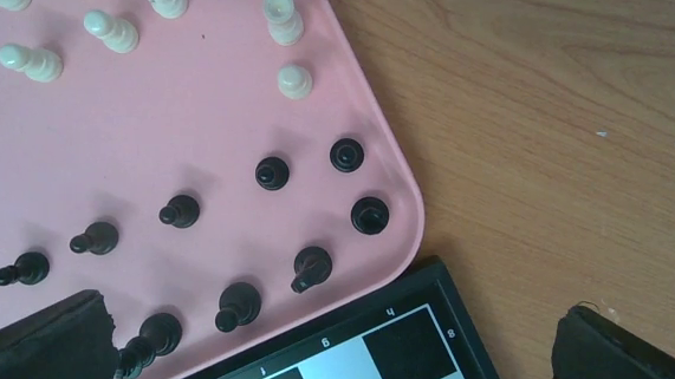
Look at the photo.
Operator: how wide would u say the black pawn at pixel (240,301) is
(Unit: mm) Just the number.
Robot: 19
